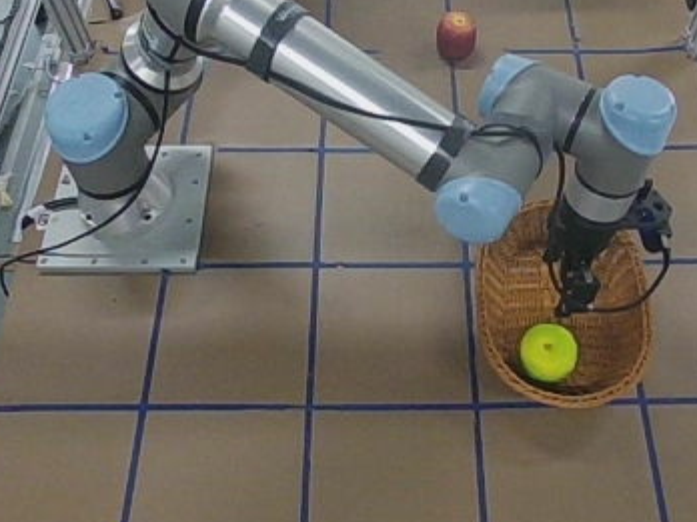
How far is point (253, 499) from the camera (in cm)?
100.1
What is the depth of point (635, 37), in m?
1.439
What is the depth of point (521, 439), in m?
1.036
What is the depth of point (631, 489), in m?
1.002
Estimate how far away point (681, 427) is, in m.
1.043
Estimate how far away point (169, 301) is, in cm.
115.4
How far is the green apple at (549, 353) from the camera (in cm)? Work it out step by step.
Opposite edges: (521, 353), (577, 353)
True size: about 7.8 cm
Size in pixels = 577 - 521 = 56 px
Focal length: about 740 px
Depth = focal length * true size / size in pixels = 740 * 7.8 / 56 = 103.1 cm
